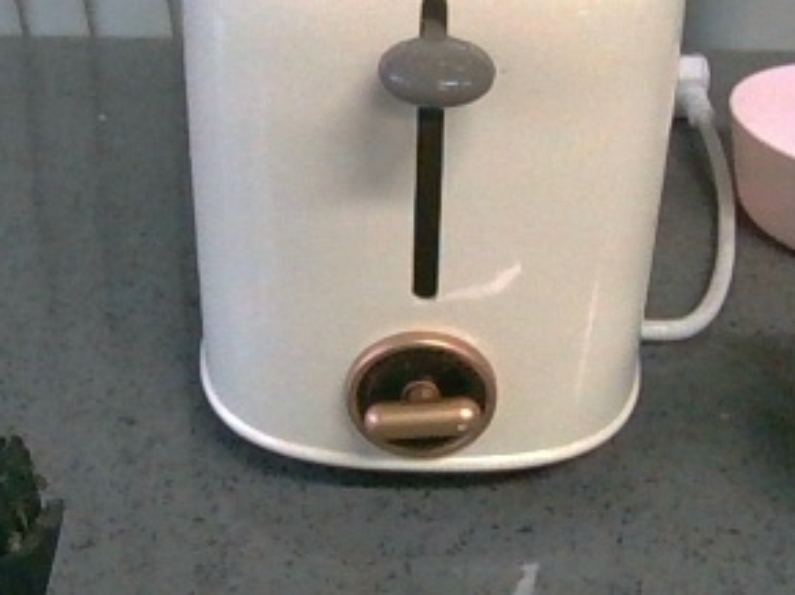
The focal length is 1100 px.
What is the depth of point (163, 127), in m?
0.541
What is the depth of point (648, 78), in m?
0.265
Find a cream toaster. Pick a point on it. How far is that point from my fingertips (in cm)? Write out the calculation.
Where the fingertips would meet: at (476, 452), depth ≈ 10.2 cm
Cream toaster: at (431, 56), depth ≈ 22.9 cm
Forward = object depth - fingertip depth = 22.9 - 10.2 = 12.7 cm
Right of the fingertips ≈ 0.2 cm
Down from the fingertips ≈ -5.6 cm
Total distance = √(forward² + right² + down²) = √(12.7² + 0.2² + (-5.6)²) = 13.9 cm
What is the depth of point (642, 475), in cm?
32.6
